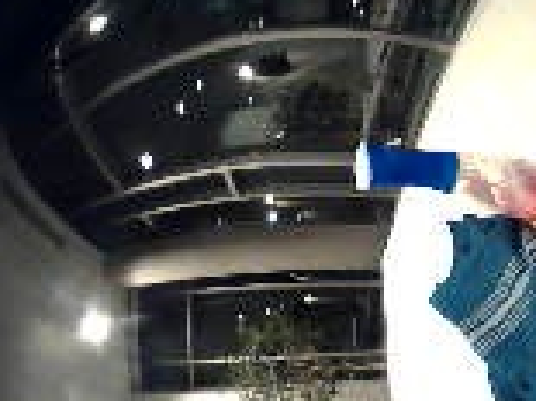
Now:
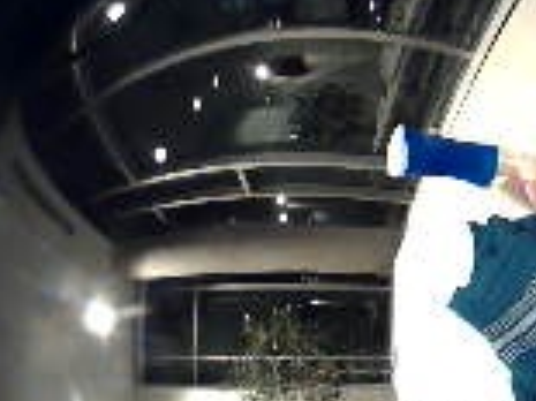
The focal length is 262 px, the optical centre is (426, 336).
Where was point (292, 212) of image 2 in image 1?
[281, 212]
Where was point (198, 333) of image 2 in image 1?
[192, 337]
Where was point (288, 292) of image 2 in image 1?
[283, 291]
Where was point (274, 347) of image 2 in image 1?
[270, 347]
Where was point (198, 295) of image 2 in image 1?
[191, 299]
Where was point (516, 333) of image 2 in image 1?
[489, 327]
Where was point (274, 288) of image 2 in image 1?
[269, 288]
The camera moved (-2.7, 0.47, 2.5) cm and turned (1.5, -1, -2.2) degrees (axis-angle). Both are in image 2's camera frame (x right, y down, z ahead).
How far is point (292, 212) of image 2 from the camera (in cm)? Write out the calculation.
In image 1: (281, 212)
Lens distortion: too large to triangulate
Depth by eye ≈ 335.0 cm
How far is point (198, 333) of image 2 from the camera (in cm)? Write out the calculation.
In image 1: (192, 337)
Lens distortion: too large to triangulate
Depth by eye ≈ 299.8 cm
